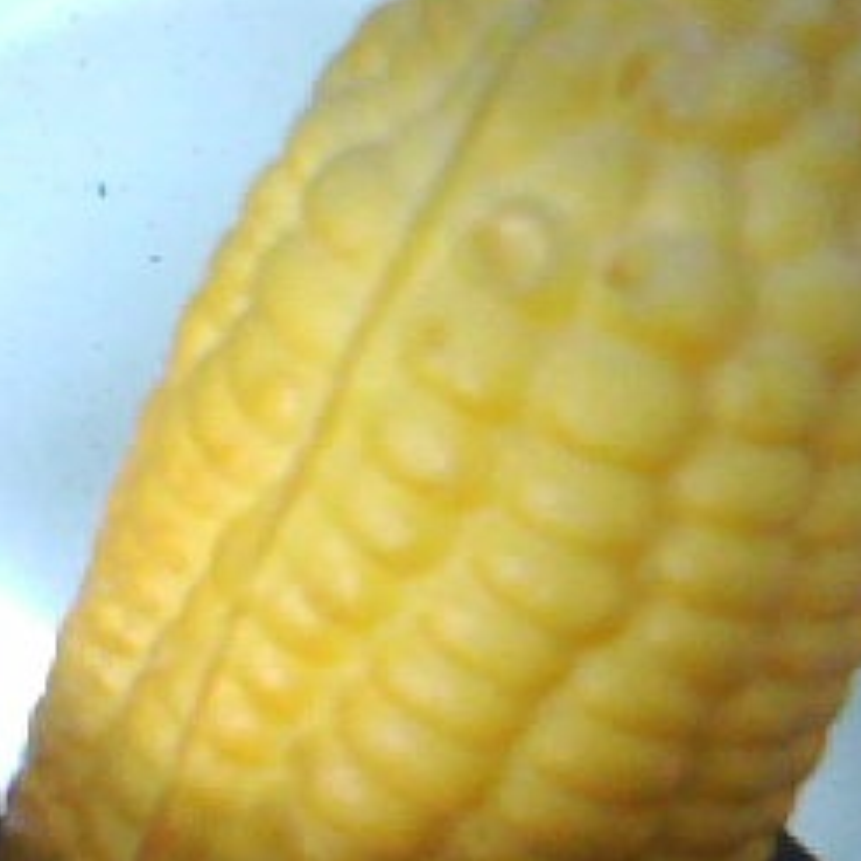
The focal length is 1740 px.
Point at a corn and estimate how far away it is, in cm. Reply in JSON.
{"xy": [516, 502], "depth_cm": 8.7}
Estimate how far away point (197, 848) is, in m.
0.10
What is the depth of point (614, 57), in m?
0.09
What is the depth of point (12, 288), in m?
0.24
